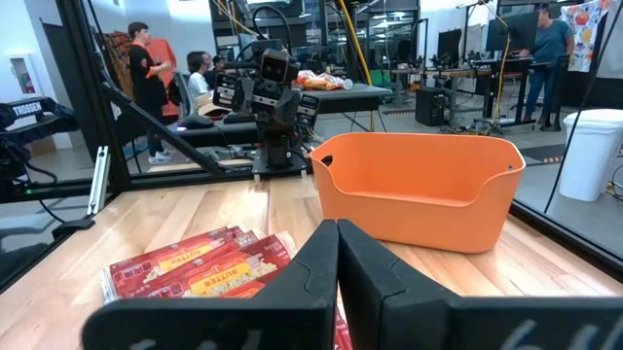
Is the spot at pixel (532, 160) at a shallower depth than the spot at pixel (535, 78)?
yes

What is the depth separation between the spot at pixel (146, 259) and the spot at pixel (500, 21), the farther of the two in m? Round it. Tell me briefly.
About 3.2 m.

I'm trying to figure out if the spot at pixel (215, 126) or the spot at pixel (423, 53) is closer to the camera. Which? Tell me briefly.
The spot at pixel (215, 126) is nearer the lens.

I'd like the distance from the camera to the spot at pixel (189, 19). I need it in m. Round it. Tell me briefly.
The camera is 3.9 m from the spot at pixel (189, 19).

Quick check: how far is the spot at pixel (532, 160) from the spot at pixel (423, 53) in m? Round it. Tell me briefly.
It comes to 2.3 m.

